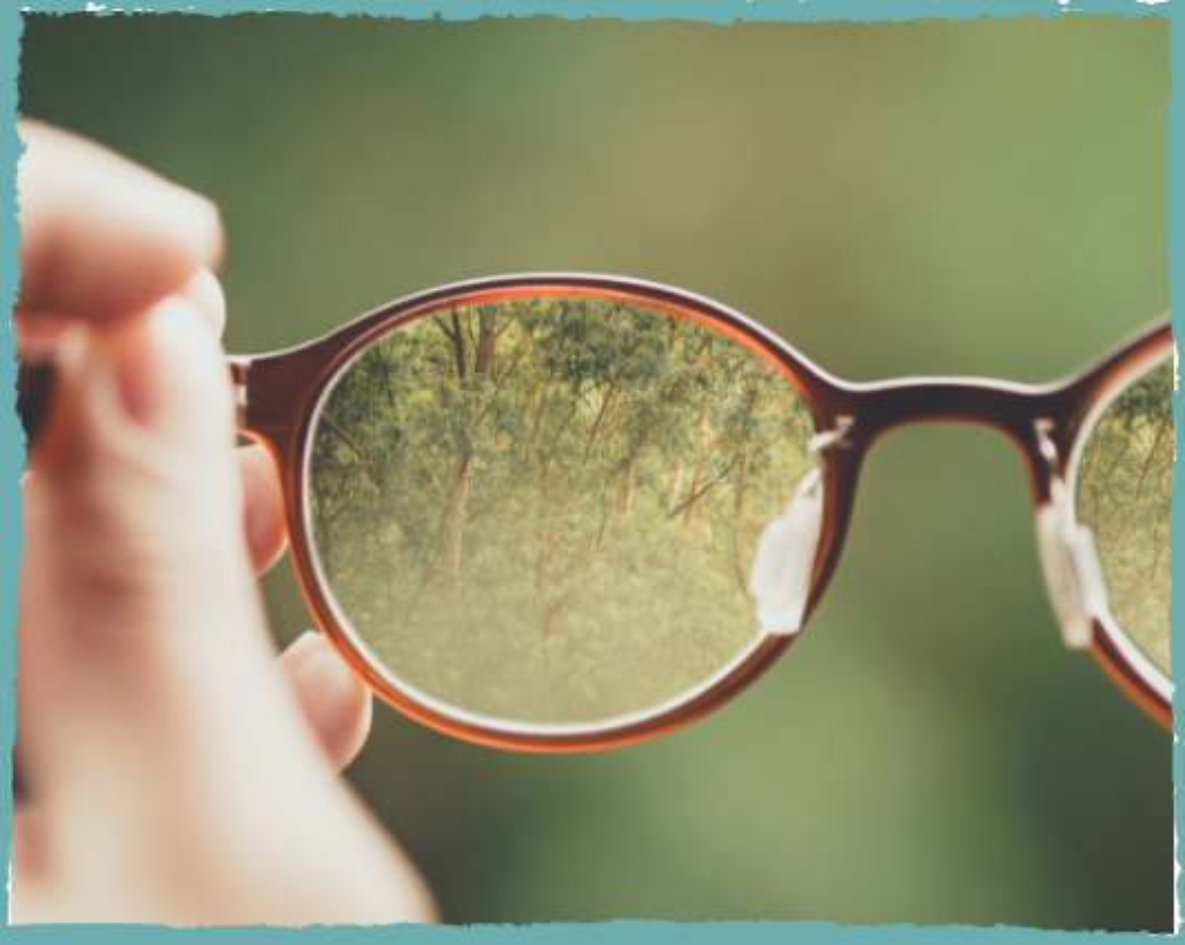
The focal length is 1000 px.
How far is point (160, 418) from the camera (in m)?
0.094
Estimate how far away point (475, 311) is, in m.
0.094
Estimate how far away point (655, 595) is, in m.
0.094
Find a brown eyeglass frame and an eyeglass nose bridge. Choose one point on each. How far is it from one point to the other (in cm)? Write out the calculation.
Brown eyeglass frame: at (824, 395), depth ~ 9.3 cm
Eyeglass nose bridge: at (966, 409), depth ~ 9.2 cm
Difference in the image plane ~ 1.3 cm
Depth difference = 9.3 - 9.2 = 0.1 cm
Distance = sqrt(difference in the image plane**2 + depth difference**2) = sqrt(1.3**2 + 0.1**2) = 1.3 cm
